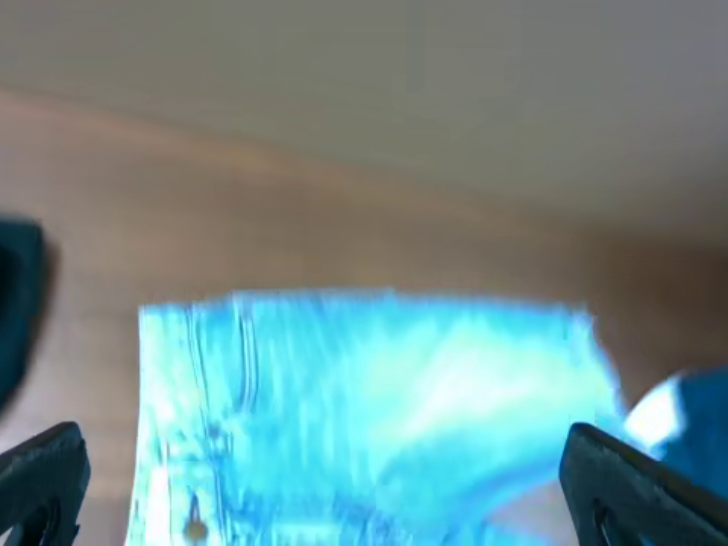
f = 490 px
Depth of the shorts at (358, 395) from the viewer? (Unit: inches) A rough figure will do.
About 18 in
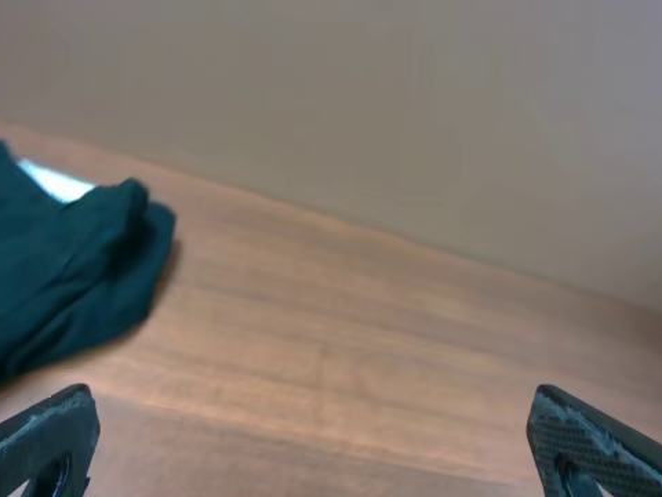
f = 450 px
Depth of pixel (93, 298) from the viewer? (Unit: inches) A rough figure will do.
About 12 in
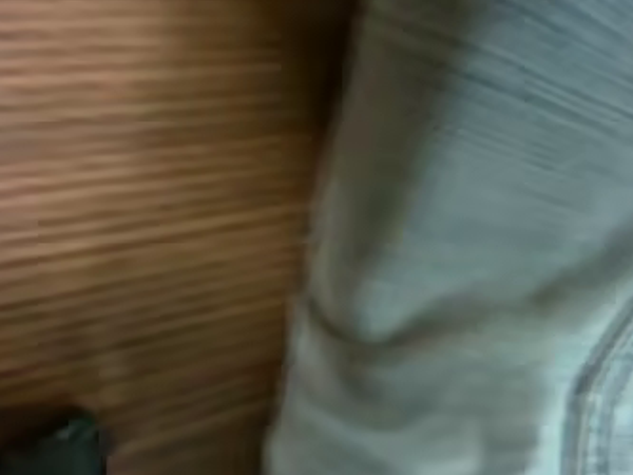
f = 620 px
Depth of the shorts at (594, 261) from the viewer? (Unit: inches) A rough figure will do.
About 5 in
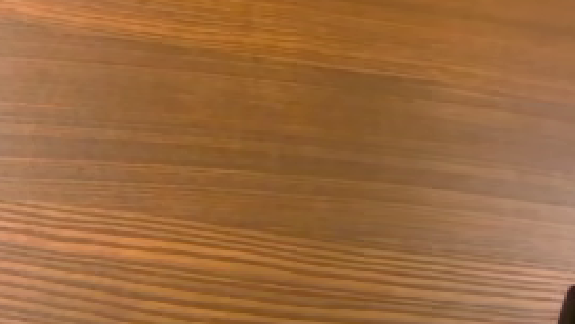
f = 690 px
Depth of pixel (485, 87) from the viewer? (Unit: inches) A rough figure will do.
About 20 in
